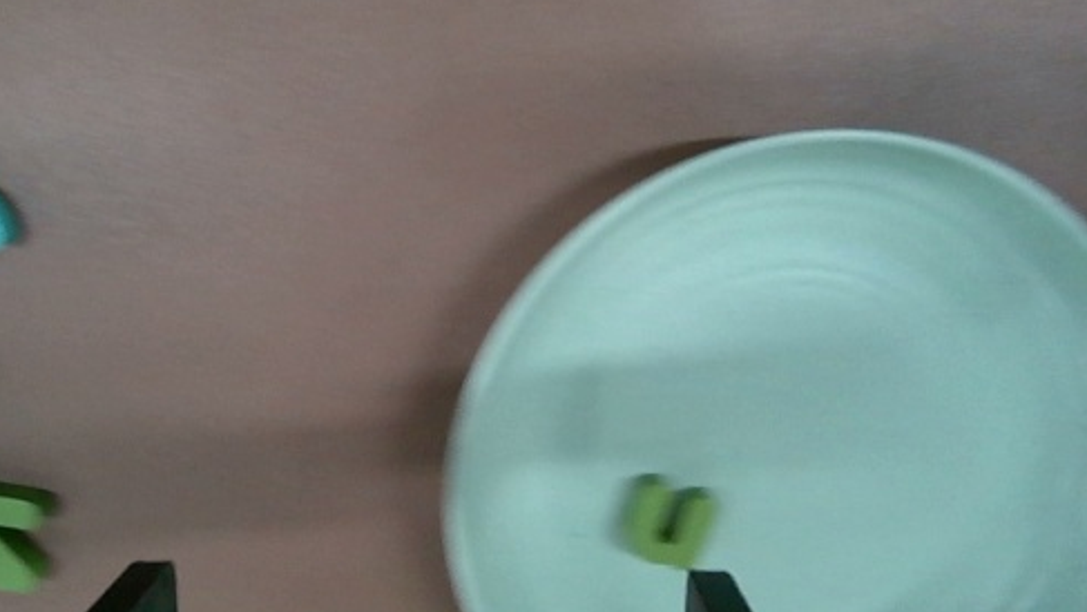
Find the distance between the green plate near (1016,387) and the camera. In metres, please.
0.246 m
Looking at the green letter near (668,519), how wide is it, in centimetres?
2.6 cm
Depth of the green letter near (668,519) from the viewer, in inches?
9.9 in
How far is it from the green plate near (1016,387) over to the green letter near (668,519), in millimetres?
106 mm
